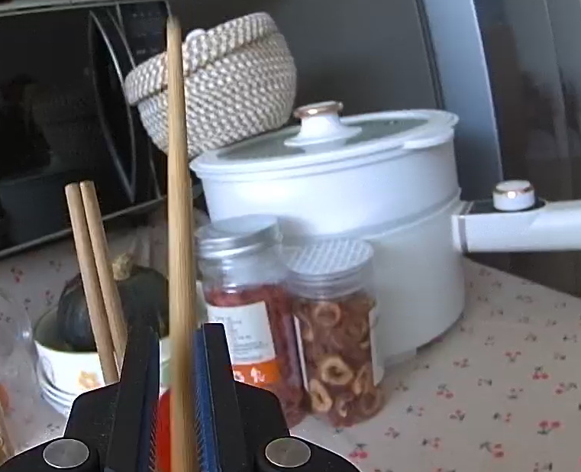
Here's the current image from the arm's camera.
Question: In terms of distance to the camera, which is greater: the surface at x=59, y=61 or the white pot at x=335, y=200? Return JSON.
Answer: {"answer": "surface at x=59, y=61"}

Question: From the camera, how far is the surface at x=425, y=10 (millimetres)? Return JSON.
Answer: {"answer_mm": 637}

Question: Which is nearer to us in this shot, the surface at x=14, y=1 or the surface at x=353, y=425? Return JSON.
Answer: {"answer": "surface at x=353, y=425"}

